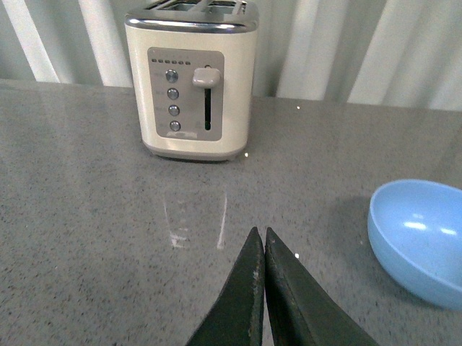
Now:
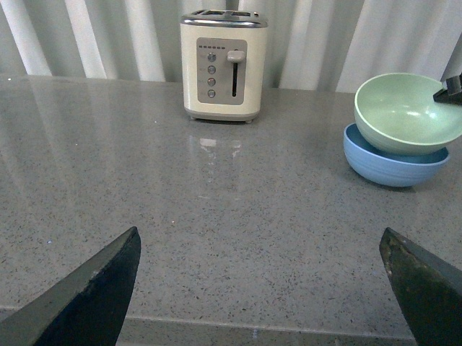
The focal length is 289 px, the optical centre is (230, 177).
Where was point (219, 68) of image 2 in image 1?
[183, 92]
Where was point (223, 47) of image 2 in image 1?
[188, 63]
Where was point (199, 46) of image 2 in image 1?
[152, 60]
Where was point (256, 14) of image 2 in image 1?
[244, 5]
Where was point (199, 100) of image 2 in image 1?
[159, 134]
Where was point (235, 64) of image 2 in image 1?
[207, 88]
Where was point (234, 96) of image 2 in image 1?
[208, 129]
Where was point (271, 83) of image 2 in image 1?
[267, 89]
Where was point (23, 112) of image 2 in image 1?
out of view
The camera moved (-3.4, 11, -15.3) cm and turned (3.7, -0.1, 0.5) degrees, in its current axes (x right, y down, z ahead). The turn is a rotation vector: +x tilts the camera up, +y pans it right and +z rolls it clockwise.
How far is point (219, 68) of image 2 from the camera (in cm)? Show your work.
In image 1: (183, 92)
Lens distortion: small
Corrected for the turn = (183, 92) rotated by (-3.7, 0.1, -0.5) degrees = (184, 112)
Parallax in y = 112 - 68 = 44 px
Pixels from centre = 112 - 177 = -65 px
Depth = (focal length · move down - pixels from centre · move ahead) / parallax = (289 · 11 - (-65) · (-15.3)) / 44 = (3179 - 994.5) / 44 = 2184.5 / 44 = 49.6 cm
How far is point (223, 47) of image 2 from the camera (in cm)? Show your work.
In image 1: (188, 63)
Lens distortion: small
Corrected for the turn = (188, 63) rotated by (-3.7, 0.1, -0.5) degrees = (189, 84)
Parallax in y = 84 - 47 = 37 px
Pixels from centre = 84 - 177 = -93 px
Depth = (focal length · move down - pixels from centre · move ahead) / parallax = (289 · 11 - (-93) · (-15.3)) / 37 = (3179 - 1422.9) / 37 = 1756.1 / 37 = 47.5 cm
